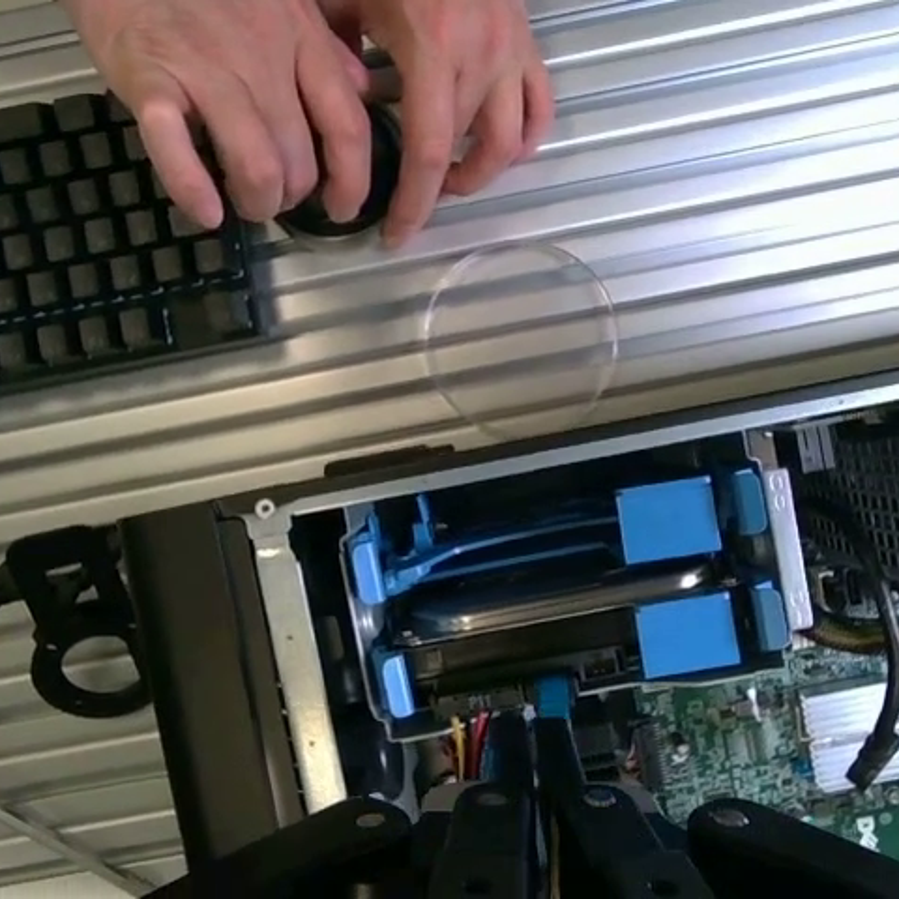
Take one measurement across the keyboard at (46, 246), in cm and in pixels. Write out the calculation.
Real span ≈ 12.4 cm
Opposite edges: (19, 109), (72, 378)
Span in pixels = sqrt((72 - 19)^2 + (378 - 109)^2) = 274 px
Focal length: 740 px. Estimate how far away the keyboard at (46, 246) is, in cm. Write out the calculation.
Depth = focal length * real span / span in pixels = 740 * 12.4 / 274 = 33.5 cm
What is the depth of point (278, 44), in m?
0.26
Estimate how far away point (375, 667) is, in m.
0.21
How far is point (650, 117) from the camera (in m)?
0.36
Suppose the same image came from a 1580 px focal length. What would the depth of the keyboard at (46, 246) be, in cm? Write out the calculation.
Depth = focal length * real span / span in pixels = 1580 * 12.4 / 274 = 71.5 cm
